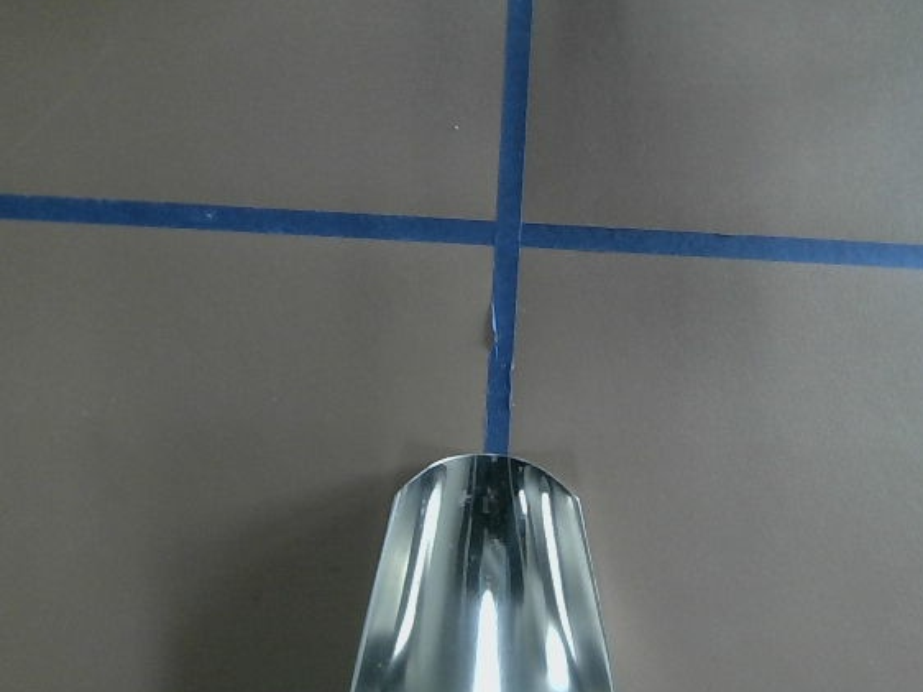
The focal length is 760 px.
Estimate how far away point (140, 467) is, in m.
0.301
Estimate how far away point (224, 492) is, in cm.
30.3
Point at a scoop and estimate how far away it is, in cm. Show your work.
Location: (483, 668)
Edges: (368, 613), (598, 613)
Size in pixels = 598 - 368 = 230 px
Physical size ≈ 8.7 cm
Depth = focal length × physical size / size in pixels = 760 × 8.7 / 230 = 28.7 cm
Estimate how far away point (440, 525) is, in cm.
28.9
